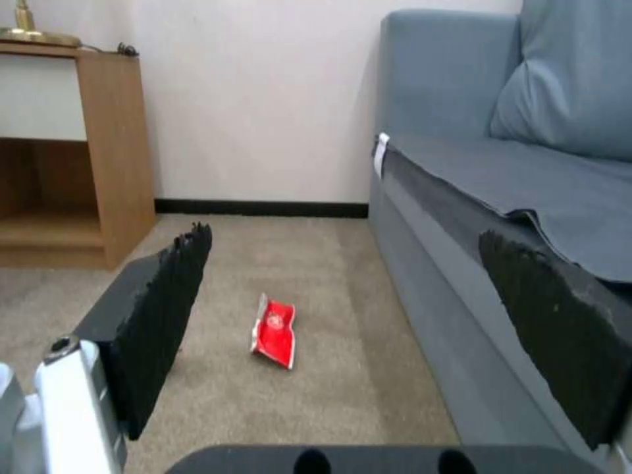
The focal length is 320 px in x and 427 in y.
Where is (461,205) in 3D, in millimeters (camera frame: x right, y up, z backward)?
(224, 37, -496)

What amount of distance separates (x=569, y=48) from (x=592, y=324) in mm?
1078

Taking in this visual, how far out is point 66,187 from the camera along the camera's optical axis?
1.158 m

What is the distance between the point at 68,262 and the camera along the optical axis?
918mm

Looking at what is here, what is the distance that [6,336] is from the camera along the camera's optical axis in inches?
27.04

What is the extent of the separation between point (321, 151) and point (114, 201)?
0.720 metres

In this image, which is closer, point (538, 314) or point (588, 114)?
point (538, 314)

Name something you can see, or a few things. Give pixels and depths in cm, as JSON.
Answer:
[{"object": "red wrapper", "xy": [276, 329], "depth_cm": 70.5}]

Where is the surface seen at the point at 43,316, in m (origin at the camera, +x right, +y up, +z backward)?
(-0.640, -0.140, -0.741)

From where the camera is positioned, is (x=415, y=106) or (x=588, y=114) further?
(x=415, y=106)

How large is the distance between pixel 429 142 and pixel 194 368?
0.733 meters

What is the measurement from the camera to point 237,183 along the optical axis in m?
1.280

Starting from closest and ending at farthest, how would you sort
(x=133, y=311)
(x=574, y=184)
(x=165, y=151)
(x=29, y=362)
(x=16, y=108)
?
(x=133, y=311) < (x=574, y=184) < (x=29, y=362) < (x=16, y=108) < (x=165, y=151)

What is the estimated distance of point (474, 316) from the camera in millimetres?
466

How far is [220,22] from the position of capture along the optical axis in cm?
112.6

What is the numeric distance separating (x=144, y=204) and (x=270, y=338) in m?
0.699

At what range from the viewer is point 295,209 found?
132.3 centimetres

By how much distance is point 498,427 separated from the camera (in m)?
0.412
